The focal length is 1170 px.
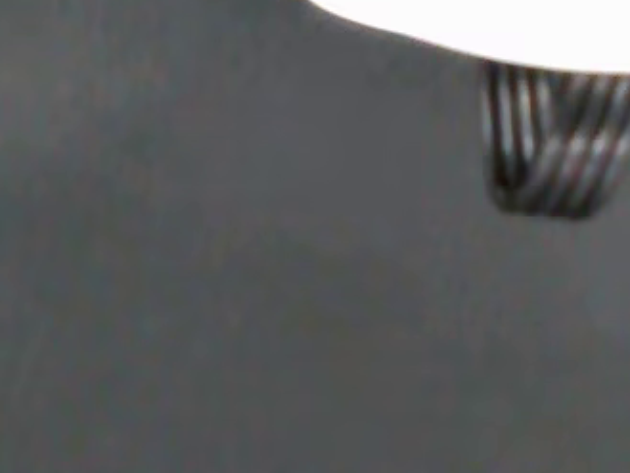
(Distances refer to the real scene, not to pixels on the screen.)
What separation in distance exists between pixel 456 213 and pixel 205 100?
2.05 inches

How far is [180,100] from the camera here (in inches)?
8.75

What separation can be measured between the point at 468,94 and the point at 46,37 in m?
0.081

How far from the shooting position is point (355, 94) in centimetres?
22.6

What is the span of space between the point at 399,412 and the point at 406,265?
2.8 centimetres

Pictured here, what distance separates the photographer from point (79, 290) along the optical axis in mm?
211

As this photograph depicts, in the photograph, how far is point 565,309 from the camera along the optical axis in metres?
0.220

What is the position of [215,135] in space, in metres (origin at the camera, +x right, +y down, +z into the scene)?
(-0.019, -0.019, 0.221)

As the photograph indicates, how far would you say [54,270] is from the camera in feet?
0.695

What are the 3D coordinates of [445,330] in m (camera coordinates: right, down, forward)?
(0.024, 0.017, 0.216)

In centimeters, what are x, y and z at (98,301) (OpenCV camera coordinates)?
(-3.9, 1.2, 21.1)

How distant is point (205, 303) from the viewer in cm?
21.3

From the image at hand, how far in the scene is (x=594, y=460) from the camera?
0.213m

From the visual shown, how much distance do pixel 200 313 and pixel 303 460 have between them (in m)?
0.033

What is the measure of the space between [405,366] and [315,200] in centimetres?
3.6

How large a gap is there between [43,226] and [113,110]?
26mm

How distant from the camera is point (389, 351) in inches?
8.44

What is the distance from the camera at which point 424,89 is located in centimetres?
22.8
